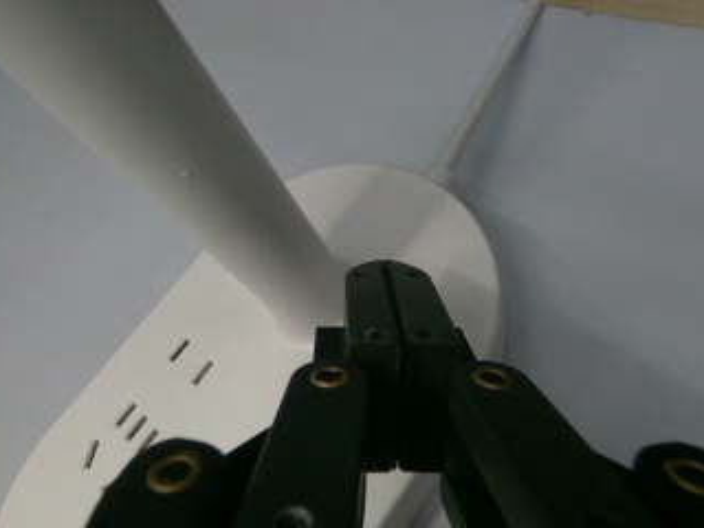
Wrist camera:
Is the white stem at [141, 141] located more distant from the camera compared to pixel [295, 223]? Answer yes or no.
no
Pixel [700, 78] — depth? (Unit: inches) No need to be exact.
7 inches
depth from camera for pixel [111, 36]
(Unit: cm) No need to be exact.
6 centimetres
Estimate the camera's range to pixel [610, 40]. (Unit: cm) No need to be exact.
19 centimetres
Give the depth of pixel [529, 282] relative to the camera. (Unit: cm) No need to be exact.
16 centimetres
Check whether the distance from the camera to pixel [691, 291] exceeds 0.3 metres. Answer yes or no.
no
